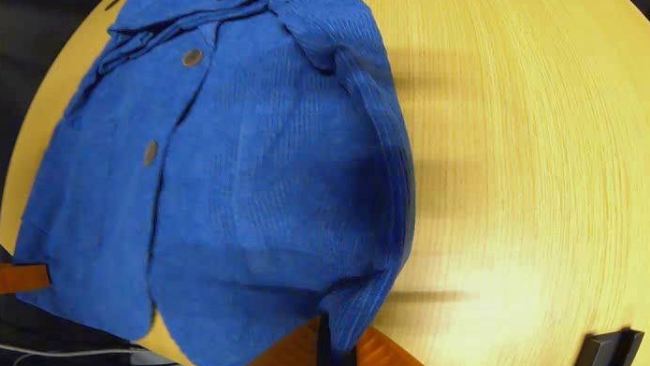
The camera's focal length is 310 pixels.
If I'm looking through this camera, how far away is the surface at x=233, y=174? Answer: It's about 7.3 inches away.
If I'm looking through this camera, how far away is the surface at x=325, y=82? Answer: It's about 7.6 inches away.
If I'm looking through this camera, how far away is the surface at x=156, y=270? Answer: It's about 7.4 inches away.
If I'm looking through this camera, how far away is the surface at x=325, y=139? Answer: It's about 7.1 inches away.
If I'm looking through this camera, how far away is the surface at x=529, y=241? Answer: It's about 5.9 inches away.
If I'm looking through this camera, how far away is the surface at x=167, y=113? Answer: It's about 8.7 inches away.
